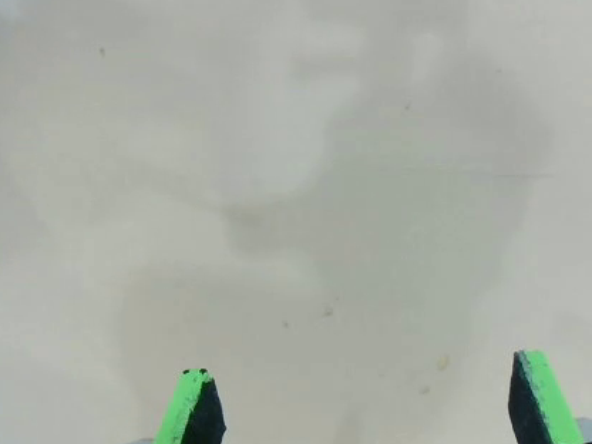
1. Of pixel (367,384) and pixel (504,84), which lies nearer to the camera? Reply in plain English.
Pixel (504,84), I think.
2. Calculate the distance from pixel (399,326) to pixel (214,150). Give it in inches. Reply in plain English.
approx 5.7 in
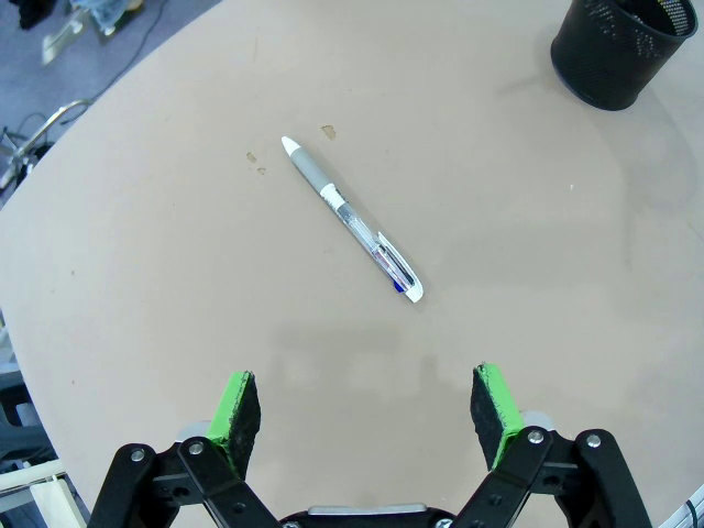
3. Of pixel (640,123) and pixel (72,32), which lies nearer to the camera? Reply in plain English.
Pixel (640,123), I think.
4. Calculate the distance from pixel (172,465) to pixel (120,133). Give it in inches. Reply in plain English.
approx 12.0 in
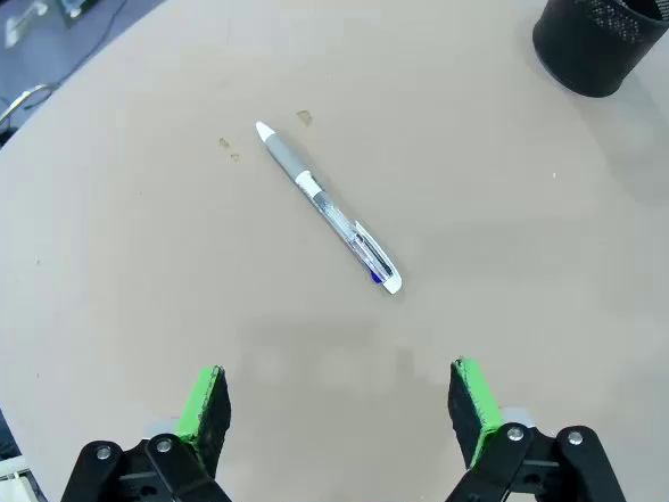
5. Of pixel (187,306) and the pen holder at (609,29), which lies nearer to the camera? Reply in plain English.
The pen holder at (609,29), I think.
6. Calculate the distance from pixel (502,435) to pixel (629,311). Give it in inches. Reply in plain English.
approx 7.8 in
